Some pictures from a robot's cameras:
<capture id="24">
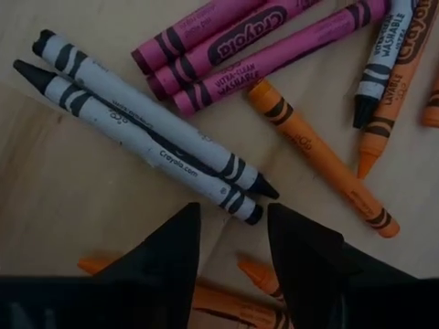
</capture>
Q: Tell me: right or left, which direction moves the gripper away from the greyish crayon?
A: right
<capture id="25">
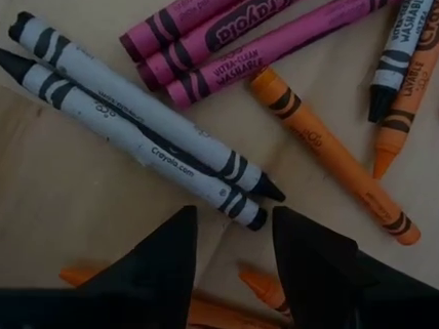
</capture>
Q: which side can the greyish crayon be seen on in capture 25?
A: left
